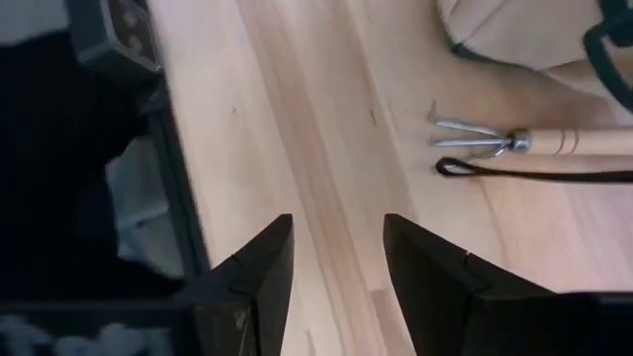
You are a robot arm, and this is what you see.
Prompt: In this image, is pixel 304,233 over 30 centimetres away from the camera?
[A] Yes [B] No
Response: [B]

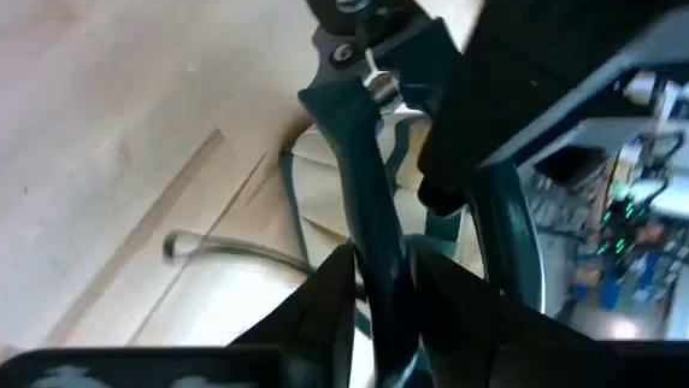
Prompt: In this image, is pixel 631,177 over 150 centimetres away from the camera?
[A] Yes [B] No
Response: [A]

